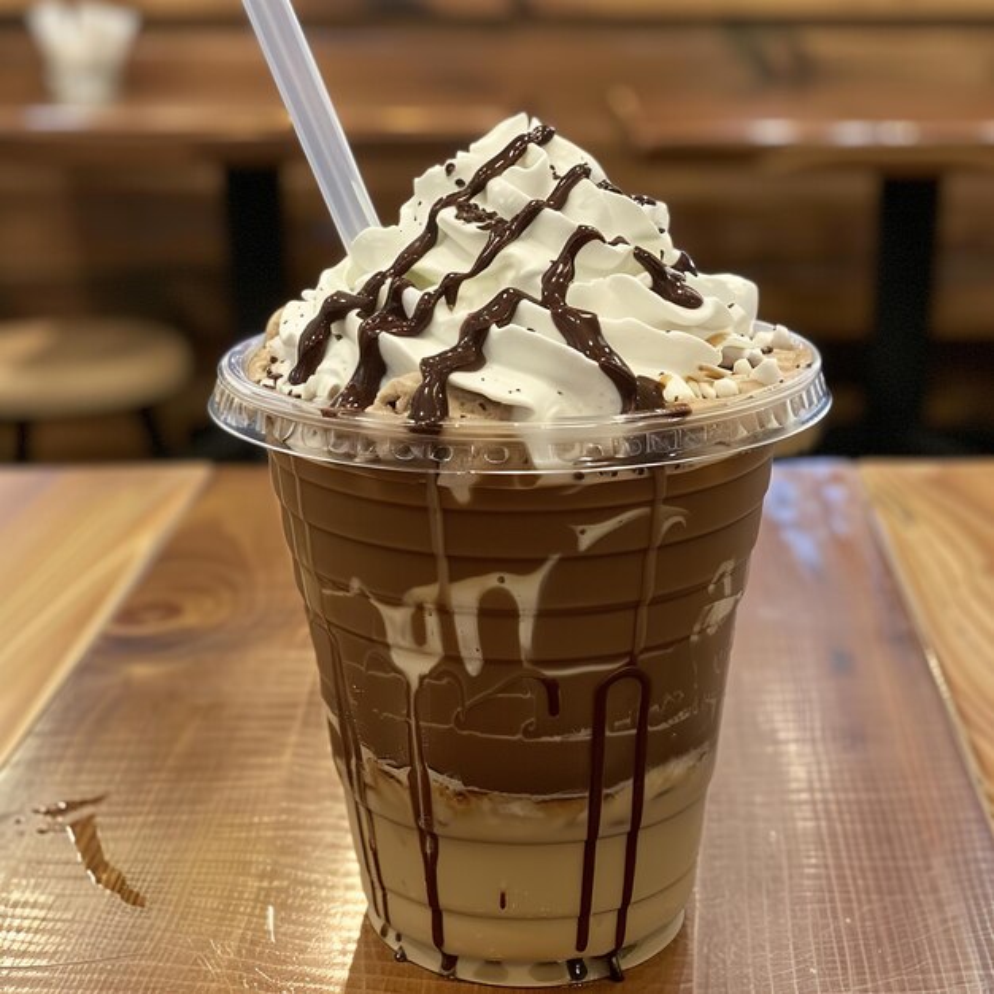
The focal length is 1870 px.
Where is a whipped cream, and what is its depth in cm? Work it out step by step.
Location: (521, 300)
Opposite edges: (283, 310), (755, 296)
Size in pixels = sqrt((755 - 283)**2 + (310 - 296)**2) = 472 px
True size ~ 7.9 cm
Distance = focal length * true size / size in pixels = 1870 * 7.9 / 472 = 31.3 cm
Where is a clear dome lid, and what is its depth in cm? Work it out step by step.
Location: (513, 437)
Opposite edges: (213, 418), (813, 423)
Size in pixels = sqrt((813 - 213)**2 + (423 - 418)**2) = 600 px
True size ~ 9.4 cm
Distance = focal length * true size / size in pixels = 1870 * 9.4 / 600 = 29.3 cm
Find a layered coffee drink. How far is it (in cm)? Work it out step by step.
Location: (524, 548)
Opposite edges: (518, 123), (524, 980)
Size in pixels = sqrt((524 - 518)**2 + (980 - 123)**2) = 857 px
True size ~ 14.3 cm
Distance = focal length * true size / size in pixels = 1870 * 14.3 / 857 = 31.2 cm
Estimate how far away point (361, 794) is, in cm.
33.3
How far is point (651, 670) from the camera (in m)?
0.312
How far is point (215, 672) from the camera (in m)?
0.422
